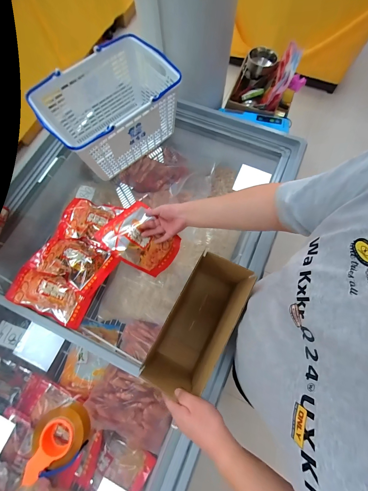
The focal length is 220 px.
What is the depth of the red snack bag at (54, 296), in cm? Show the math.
Edges: (14, 279), (86, 312)
Physical size ≈ 25.1 cm
Apparent size = √((86 − 14)² + (312 − 279)²) = 79 px
Depth = focal length × physical size ÷ apparent size = 220 × 25.1 ÷ 79 = 69.9 cm
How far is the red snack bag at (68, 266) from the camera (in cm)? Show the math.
Edges: (29, 259), (117, 259)
Physical size ≈ 29.1 cm
Apparent size = 117 − 29 = 88 px
Depth = focal length × physical size ÷ apparent size = 220 × 29.1 ÷ 88 = 72.8 cm
